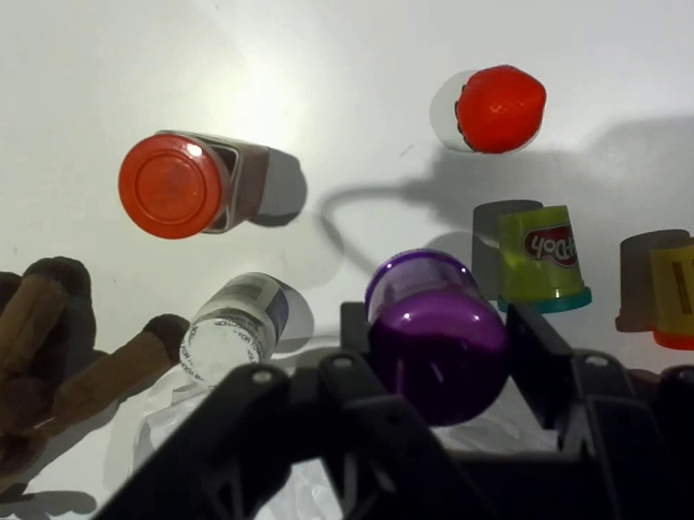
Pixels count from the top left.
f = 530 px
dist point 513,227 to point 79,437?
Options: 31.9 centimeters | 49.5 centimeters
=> 31.9 centimeters
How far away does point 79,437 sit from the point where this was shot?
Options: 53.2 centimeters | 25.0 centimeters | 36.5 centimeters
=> 36.5 centimeters
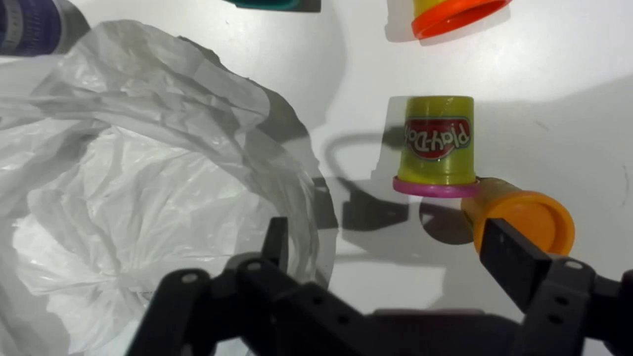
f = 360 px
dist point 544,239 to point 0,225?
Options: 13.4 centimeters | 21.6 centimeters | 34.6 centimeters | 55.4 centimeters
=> 34.6 centimeters
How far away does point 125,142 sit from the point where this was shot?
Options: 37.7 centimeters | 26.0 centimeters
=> 26.0 centimeters
